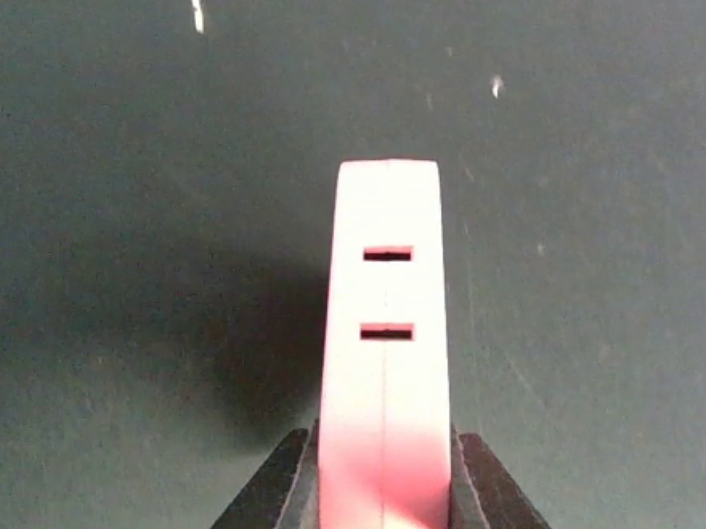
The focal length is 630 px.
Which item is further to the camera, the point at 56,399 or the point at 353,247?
the point at 56,399

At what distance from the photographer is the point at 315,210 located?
145 mm

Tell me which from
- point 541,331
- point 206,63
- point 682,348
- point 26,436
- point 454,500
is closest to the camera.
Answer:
point 454,500

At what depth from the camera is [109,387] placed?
0.121m

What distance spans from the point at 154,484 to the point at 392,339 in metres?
0.064

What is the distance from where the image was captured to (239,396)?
134 mm

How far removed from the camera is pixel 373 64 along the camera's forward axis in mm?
156

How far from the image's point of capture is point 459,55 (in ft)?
0.561

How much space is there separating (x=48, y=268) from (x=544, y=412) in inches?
5.24

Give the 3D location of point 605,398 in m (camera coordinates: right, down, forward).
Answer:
(0.078, 0.042, 0.193)

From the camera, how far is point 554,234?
0.609 ft

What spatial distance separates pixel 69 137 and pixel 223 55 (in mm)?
37

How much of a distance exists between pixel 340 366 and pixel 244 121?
74 mm

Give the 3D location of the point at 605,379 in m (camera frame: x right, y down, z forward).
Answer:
(0.079, 0.036, 0.194)

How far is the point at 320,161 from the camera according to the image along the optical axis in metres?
0.147

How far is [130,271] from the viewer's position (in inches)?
4.88

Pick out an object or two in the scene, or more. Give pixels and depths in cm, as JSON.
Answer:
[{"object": "pink plug", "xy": [382, 340], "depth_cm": 8.5}]

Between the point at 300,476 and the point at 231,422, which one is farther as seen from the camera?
the point at 231,422
